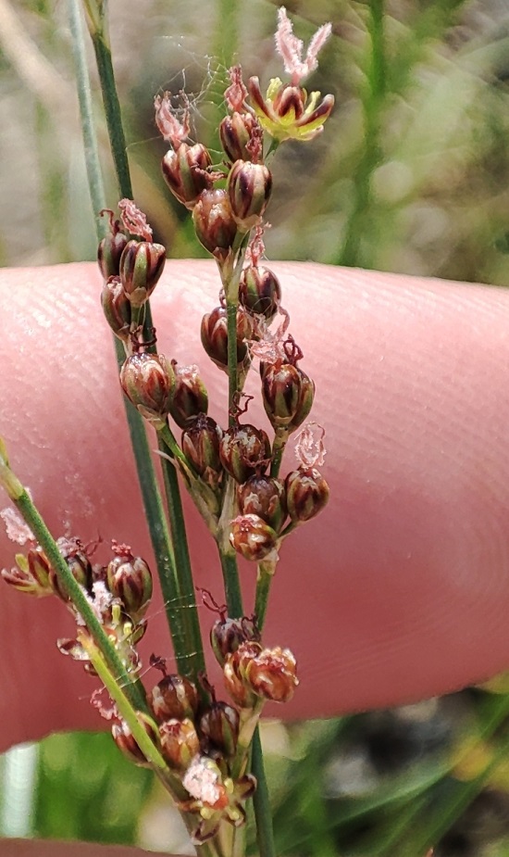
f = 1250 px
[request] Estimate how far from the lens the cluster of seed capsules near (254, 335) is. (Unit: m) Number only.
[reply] 0.048
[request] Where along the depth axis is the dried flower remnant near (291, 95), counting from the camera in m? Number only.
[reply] 0.045
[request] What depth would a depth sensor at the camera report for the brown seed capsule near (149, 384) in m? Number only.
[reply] 0.046
